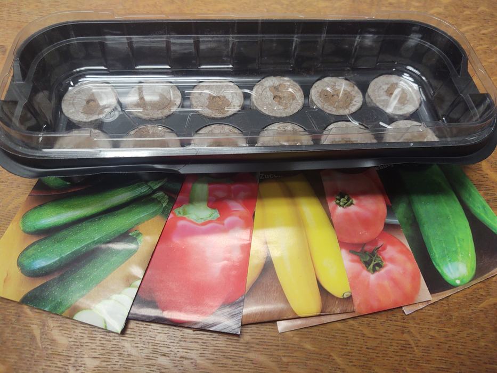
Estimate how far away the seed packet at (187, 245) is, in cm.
22.6
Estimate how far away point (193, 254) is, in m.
0.22
